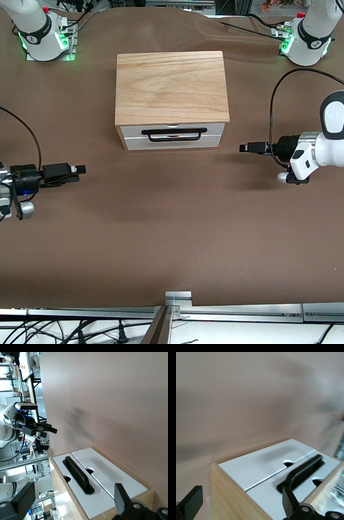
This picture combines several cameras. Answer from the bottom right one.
The gap from the gripper tips to the handle at (301, 473) is around 17.2 cm.
